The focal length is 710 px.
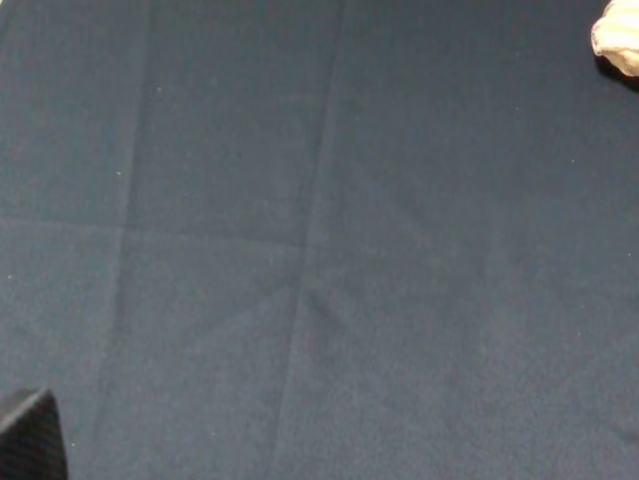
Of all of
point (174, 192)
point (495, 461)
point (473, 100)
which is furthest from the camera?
point (473, 100)

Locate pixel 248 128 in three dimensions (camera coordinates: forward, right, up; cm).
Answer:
(44.0, -4.4, 6.8)

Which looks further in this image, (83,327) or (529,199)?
(529,199)

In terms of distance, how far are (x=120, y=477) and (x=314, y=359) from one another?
0.347 feet

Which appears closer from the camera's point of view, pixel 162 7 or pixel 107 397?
pixel 107 397

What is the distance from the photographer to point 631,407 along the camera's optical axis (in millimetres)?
359

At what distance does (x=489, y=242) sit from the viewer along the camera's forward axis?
406 millimetres

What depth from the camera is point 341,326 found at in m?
0.373

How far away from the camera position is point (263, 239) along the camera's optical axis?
1.306 feet

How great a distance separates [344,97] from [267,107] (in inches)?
1.99

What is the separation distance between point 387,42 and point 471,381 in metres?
0.244

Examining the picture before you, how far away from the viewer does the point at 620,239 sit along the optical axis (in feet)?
1.355

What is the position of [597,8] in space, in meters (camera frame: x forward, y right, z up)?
(0.522, 0.200, 0.167)

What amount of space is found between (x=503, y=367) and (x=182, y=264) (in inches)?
6.98

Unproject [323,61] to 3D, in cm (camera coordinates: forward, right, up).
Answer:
(47.5, 0.3, 11.8)

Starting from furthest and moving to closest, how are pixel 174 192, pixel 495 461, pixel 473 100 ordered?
pixel 473 100 → pixel 174 192 → pixel 495 461

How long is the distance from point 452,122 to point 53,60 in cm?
25.7

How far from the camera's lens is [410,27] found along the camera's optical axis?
1.636 feet

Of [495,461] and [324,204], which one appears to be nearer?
[495,461]

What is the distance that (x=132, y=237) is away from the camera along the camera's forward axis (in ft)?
1.292

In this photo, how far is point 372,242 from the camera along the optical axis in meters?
0.401

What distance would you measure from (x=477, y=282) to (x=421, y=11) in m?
0.219

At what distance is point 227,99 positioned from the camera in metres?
0.452
